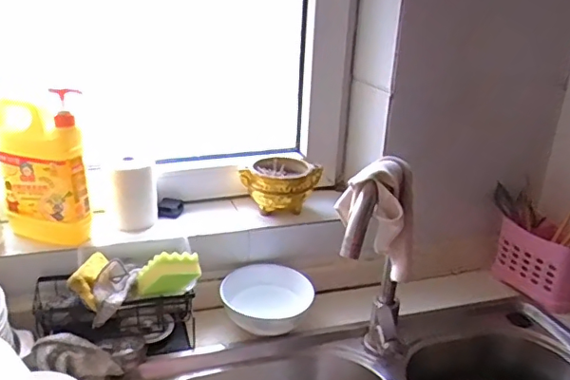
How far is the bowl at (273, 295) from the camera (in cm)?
87.1
